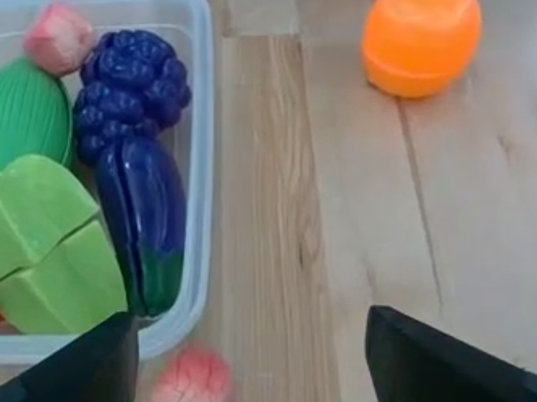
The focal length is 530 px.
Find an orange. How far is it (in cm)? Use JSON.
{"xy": [424, 25], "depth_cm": 22.8}
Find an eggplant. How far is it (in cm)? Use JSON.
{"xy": [139, 188], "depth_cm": 20.4}
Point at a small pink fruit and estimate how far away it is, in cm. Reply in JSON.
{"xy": [193, 386], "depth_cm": 17.8}
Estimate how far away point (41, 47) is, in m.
0.226
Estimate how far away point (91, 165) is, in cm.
22.9
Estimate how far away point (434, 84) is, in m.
0.243
